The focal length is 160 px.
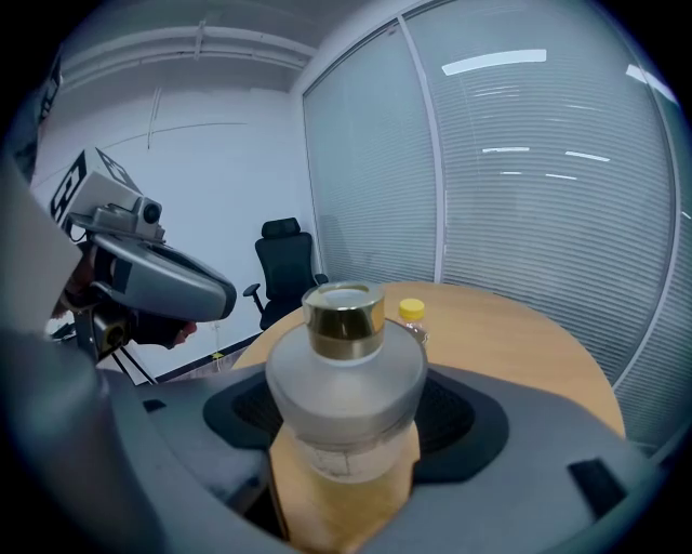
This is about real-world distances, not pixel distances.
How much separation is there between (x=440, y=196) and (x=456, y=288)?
1.406 ft

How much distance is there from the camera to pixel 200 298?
75 millimetres

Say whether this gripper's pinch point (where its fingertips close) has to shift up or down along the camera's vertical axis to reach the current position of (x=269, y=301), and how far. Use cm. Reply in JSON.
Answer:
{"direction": "down", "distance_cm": 14.3}

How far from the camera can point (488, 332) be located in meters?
0.363

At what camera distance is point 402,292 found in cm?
68.5

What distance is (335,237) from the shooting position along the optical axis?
1.300 metres

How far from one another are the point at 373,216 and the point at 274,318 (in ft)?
3.235

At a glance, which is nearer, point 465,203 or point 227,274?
point 465,203

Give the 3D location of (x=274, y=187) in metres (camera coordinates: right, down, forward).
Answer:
(-0.695, -0.872, 1.332)

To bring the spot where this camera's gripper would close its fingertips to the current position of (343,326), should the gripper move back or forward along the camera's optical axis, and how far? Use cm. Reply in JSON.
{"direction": "back", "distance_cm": 5.6}

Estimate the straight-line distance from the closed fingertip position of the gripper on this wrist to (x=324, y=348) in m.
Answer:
0.059

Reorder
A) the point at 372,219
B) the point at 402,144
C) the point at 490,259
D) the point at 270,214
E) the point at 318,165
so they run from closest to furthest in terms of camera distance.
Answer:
the point at 490,259 < the point at 402,144 < the point at 372,219 < the point at 318,165 < the point at 270,214

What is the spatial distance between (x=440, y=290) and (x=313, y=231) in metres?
1.217

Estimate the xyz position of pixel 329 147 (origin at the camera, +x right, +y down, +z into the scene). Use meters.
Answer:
(-0.143, -1.014, 1.036)

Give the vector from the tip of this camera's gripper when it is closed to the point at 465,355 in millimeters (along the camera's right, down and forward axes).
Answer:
(284, 124, 208)

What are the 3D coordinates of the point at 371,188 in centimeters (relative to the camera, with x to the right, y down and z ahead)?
(14.3, -56.1, 91.3)

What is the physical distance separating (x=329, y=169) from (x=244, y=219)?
2.785 feet

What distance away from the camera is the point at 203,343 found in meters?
1.196

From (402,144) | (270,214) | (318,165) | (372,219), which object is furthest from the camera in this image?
(270,214)

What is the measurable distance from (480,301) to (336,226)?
1.068 meters

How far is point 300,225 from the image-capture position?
1569 millimetres

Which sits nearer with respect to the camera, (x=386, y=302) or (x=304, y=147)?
(x=386, y=302)

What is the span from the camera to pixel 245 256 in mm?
1339

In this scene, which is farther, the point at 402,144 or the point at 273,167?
the point at 273,167

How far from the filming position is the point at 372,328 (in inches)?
2.14

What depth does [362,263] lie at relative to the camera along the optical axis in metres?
1.162

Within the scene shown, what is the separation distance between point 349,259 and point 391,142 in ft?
2.721
